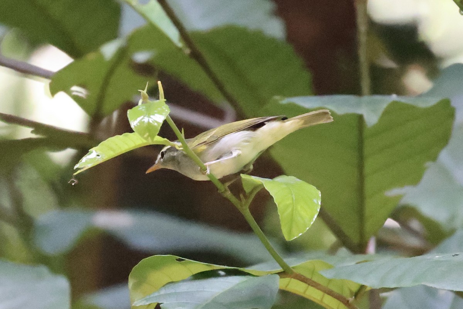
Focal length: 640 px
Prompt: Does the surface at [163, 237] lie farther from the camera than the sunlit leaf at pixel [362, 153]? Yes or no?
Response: Yes

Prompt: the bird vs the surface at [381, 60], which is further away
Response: From the camera's viewpoint, the farther of the bird and the surface at [381, 60] is the surface at [381, 60].

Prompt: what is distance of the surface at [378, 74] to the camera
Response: The range from the camera to the surface at [378, 74] is 53.9 centimeters.

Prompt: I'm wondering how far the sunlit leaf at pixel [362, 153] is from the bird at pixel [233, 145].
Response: A string stretched from the bird at pixel [233, 145] to the sunlit leaf at pixel [362, 153] would measure 8.3 centimeters.

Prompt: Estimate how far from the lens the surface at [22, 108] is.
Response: The camera sees the surface at [22, 108] at a depth of 51.2 centimeters.

